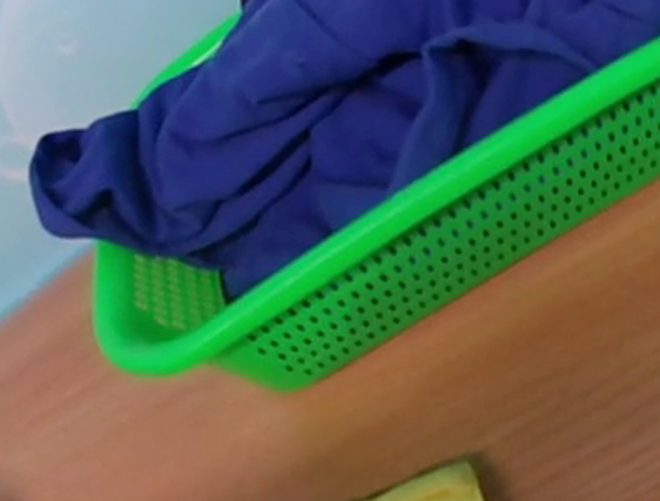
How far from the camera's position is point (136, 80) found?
0.567m

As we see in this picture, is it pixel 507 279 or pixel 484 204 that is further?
pixel 507 279

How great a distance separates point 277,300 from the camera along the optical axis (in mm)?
284

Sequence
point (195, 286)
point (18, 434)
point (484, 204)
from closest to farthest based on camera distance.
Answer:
point (484, 204)
point (195, 286)
point (18, 434)

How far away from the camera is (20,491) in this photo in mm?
467

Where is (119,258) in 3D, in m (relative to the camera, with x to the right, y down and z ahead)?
(-0.110, 0.003, 0.377)

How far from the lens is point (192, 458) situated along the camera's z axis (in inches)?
15.45

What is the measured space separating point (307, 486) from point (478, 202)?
0.511 ft

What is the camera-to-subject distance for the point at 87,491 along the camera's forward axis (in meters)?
0.426

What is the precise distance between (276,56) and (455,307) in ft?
0.486

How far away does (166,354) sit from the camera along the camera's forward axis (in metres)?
0.299

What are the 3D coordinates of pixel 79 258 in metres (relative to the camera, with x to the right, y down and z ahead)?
(-0.216, 0.004, 0.611)

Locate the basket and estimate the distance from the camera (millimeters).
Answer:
(467, 233), 310 millimeters

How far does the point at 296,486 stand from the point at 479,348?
0.360 ft

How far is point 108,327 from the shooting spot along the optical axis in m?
0.333

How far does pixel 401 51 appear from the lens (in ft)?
1.099

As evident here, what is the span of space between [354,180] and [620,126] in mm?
130

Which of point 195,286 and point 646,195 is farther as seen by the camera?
point 195,286
